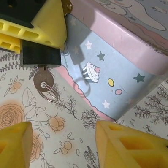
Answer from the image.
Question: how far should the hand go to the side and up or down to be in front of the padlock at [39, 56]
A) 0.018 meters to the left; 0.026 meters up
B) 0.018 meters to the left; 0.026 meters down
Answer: A

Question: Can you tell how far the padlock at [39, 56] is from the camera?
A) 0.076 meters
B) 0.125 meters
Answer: B

